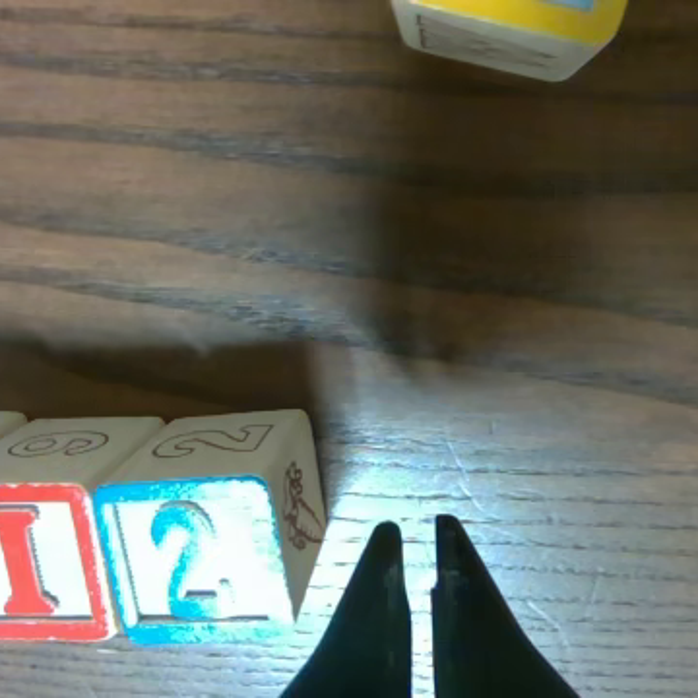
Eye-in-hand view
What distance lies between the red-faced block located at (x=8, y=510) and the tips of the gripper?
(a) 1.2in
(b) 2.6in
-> (b)
